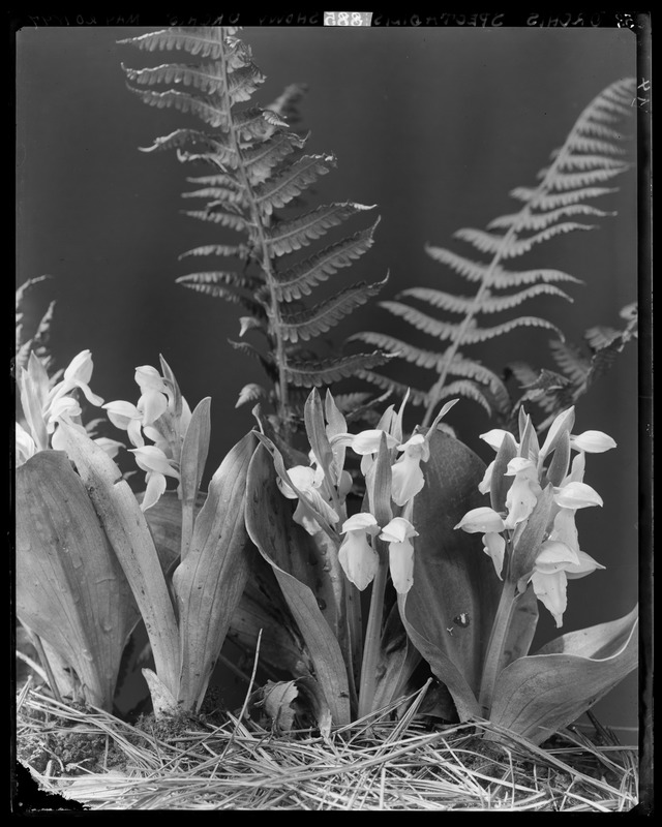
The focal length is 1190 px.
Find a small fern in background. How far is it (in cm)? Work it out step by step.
Location: (257, 210)
Edges: (188, 30), (325, 384)
Apparent span = √((325 − 188)² + (384 − 30)²) = 380 px
Real span ≈ 16.9 cm
Distance = focal length × real span / apparent span = 1190 × 16.9 / 380 = 52.9 cm
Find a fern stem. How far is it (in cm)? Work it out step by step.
Location: (263, 263)
Edges: (219, 27), (288, 433)
Apparent span = √((288 − 219)² + (433 − 27)²) = 412 px
Real span ≈ 18.6 cm
Distance = focal length × real span / apparent span = 1190 × 18.6 / 412 = 53.7 cm
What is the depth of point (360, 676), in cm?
51.3
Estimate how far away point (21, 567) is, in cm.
50.9
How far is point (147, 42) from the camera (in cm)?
51.6
